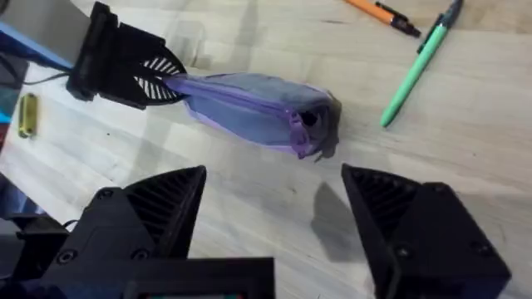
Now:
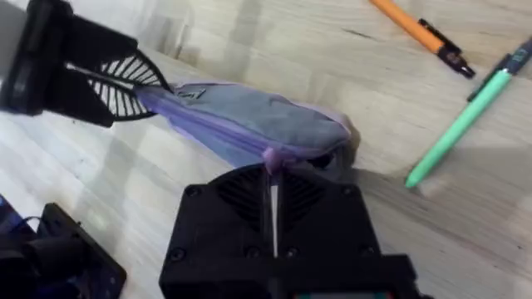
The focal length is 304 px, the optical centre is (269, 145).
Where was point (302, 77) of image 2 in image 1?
[292, 61]
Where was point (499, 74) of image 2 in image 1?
[437, 28]
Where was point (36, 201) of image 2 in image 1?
[76, 208]
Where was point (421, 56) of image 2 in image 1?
[380, 29]
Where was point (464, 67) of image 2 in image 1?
[412, 30]
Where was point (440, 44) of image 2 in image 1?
[392, 17]
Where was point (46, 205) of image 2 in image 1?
[85, 207]
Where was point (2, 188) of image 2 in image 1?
[45, 203]
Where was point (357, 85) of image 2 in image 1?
[335, 58]
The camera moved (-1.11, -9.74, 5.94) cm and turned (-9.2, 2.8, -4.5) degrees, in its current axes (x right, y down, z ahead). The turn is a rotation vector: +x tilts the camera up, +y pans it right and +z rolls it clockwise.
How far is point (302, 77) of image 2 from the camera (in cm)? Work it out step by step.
In image 1: (292, 61)
Lens distortion: small
Without the rotation = (292, 61) rotated by (9.2, -2.8, 4.5) degrees = (287, 8)
Shift in y = 8 - 77 = -69 px
Pixels from centre = 8 - 145 = -137 px
Depth = (focal length * move down - pixels from centre * move ahead) / shift = (304 * (-9.74) - (-137) * 5.94) / (-69) = (-2960.96 - (-813.78)) / (-69) = -2147.18 / (-69) = 31.1 cm
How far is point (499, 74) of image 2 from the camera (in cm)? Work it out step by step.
In image 1: (437, 28)
Lens distortion: small
Without the rotation = (437, 28) rotated by (9.2, -2.8, 4.5) degrees = (441, -14)
Shift in y = -14 - 74 = -88 px
Pixels from centre = -14 - 145 = -159 px
Depth = (focal length * move down - pixels from centre * move ahead) / shift = (304 * (-9.74) - (-159) * 5.94) / (-88) = (-2960.96 - (-944.46)) / (-88) = -2016.5 / (-88) = 22.9 cm
